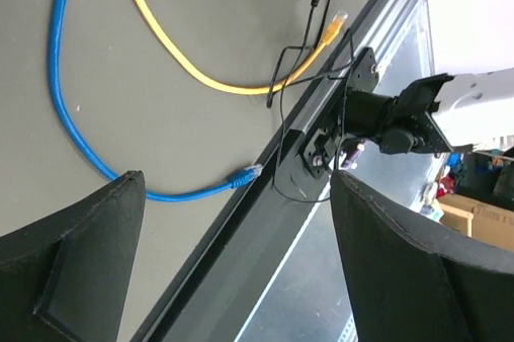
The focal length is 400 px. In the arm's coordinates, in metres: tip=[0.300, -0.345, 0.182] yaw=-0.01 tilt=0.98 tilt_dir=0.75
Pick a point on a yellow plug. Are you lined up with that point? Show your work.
Yellow plug: at (335, 26)
Spot straight below the gripper: (56, 115)
Offset right in the picture ≈ 0.327 m
Offset up in the picture ≈ 0.053 m
Picture right, in the arm's axes = (cos(yaw), sin(yaw)) = (cos(-0.01), sin(-0.01)) = (1.000, -0.010)
Picture up, in the arm's axes = (-sin(yaw), cos(yaw)) = (0.010, 1.000)
Move = offset right * picture right + offset up * picture up = 0.327 * (1.000, -0.010) + 0.053 * (0.010, 1.000) = (0.328, 0.050) m
Target = tip + move = (0.300, -0.345) + (0.328, 0.050) = (0.628, -0.295) m
Distance to move = sqrt(0.328^2 + 0.050^2) = 0.332 m
Lined up (within 0.02 m)? 0.332 >= 0.02, so no
